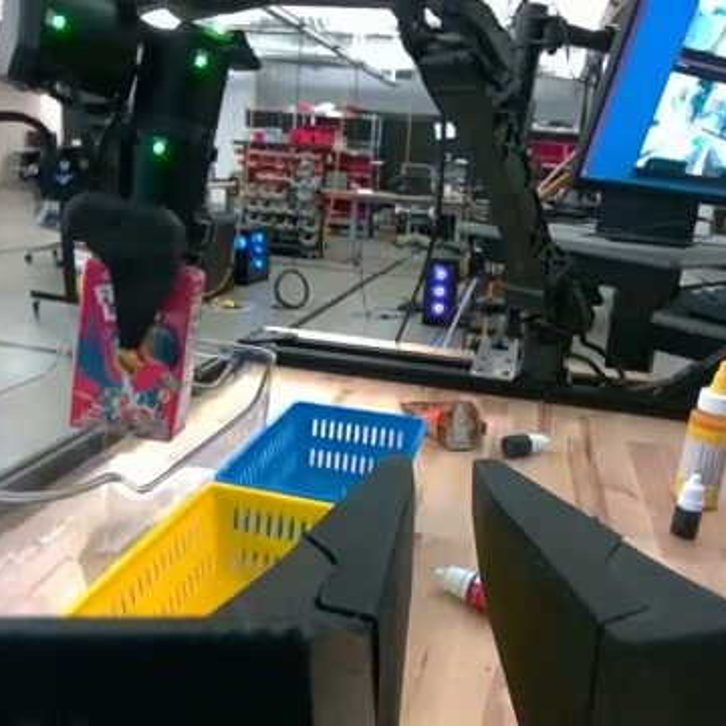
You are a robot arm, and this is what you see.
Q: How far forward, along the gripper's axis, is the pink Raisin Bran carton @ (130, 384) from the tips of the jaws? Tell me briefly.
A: Looks like 299 millimeters.
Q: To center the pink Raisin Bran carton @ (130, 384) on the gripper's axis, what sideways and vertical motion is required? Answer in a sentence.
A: The gripper should go 177 millimeters to the left and 99 millimeters down.
